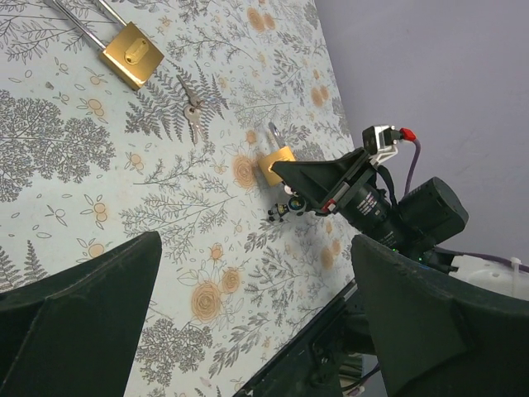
<question>If the gripper wants to steer clear of the thin key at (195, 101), which way should it move laterally?</question>
<answer>Right.</answer>
<question>Would you say the padlock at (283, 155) is to the right of my fingertips? Return a boolean.</question>
<answer>True</answer>
